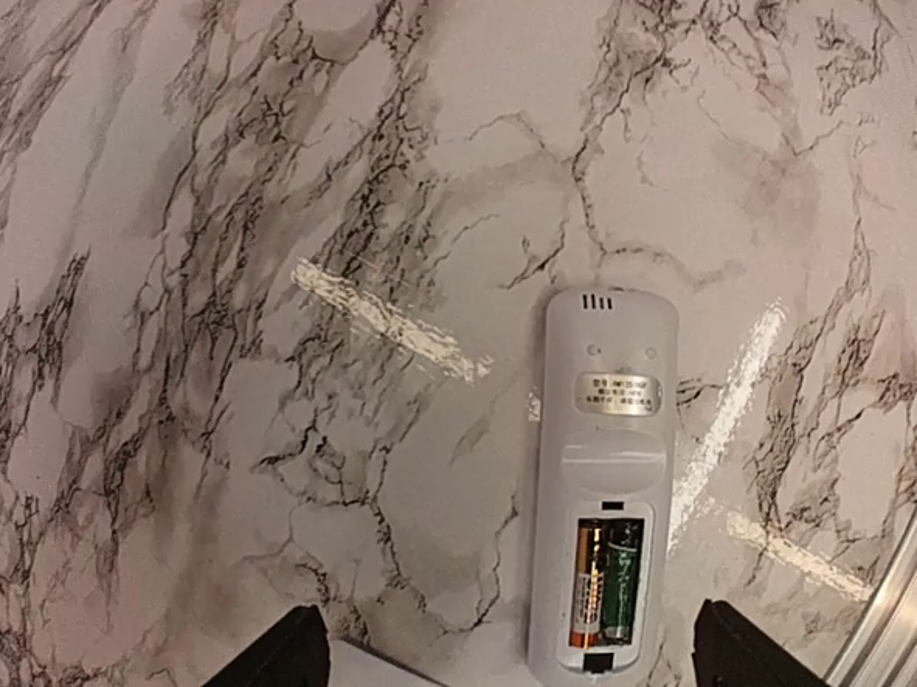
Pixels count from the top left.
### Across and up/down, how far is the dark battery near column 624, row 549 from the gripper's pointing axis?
3.7 centimeters to the right, 3.1 centimeters down

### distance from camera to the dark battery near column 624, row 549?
15.8 centimeters

